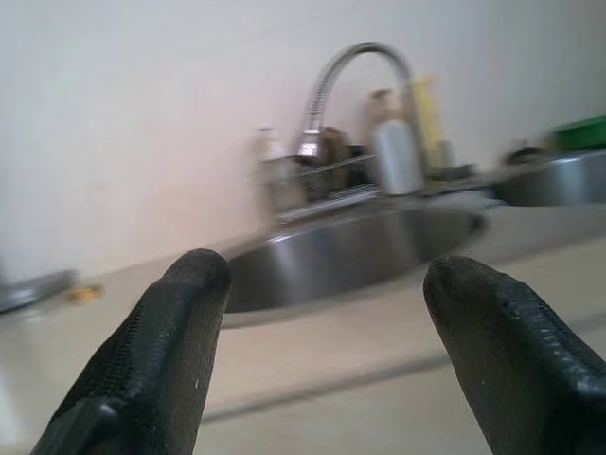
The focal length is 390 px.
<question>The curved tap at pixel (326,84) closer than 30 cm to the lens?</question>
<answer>no</answer>
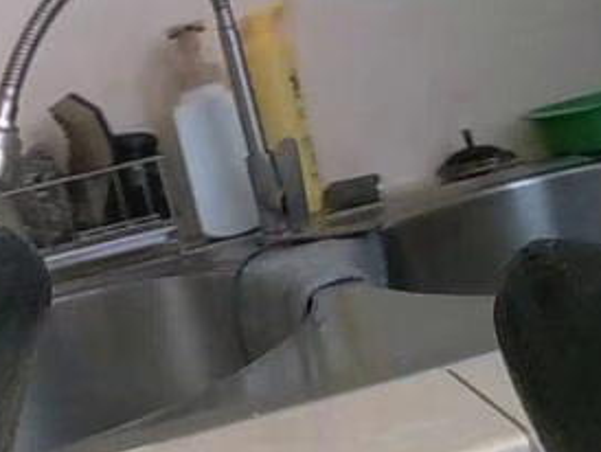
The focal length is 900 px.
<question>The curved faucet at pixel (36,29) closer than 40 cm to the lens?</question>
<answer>no</answer>
